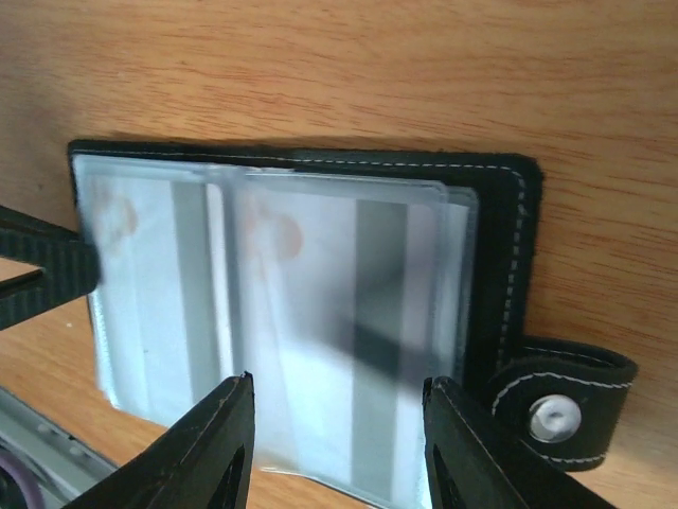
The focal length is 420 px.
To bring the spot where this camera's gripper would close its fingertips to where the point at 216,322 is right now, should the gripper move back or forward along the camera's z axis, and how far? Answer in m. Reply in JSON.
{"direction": "forward", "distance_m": 0.032}

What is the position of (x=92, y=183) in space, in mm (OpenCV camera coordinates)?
(-81, -22, 137)

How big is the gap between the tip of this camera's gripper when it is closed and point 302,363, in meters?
0.026

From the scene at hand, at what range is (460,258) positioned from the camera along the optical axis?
0.093 metres

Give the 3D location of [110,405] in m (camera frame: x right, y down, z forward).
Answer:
(-0.102, 0.070, 0.187)

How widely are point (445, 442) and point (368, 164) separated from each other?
2.46 inches

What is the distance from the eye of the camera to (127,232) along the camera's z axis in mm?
134

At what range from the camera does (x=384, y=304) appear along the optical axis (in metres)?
0.103

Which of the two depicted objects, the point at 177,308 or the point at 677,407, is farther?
the point at 177,308

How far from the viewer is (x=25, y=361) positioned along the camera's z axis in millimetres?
213

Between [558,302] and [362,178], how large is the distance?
0.172 ft

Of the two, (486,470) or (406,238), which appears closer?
(486,470)

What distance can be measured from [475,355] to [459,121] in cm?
5.4

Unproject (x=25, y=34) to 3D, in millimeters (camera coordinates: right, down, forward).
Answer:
(-112, -79, 150)

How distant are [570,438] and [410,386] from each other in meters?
0.036

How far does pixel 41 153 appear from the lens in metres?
0.163

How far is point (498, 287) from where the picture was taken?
9.2 centimetres

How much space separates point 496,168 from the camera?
0.290ft

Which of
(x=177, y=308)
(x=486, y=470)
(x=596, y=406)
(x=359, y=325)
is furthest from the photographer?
(x=177, y=308)

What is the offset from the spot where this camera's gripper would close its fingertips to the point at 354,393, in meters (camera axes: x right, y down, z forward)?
(0.004, 0.005, 0.019)

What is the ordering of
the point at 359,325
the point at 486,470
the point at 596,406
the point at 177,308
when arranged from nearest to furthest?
the point at 486,470
the point at 596,406
the point at 359,325
the point at 177,308

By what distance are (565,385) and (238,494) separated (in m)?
0.070

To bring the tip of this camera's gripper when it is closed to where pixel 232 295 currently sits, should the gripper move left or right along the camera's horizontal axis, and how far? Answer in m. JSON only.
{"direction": "left", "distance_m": 0.031}

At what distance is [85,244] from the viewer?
14.2 cm

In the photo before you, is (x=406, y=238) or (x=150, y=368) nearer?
(x=406, y=238)

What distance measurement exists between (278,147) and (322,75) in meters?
0.022

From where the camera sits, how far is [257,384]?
0.420ft
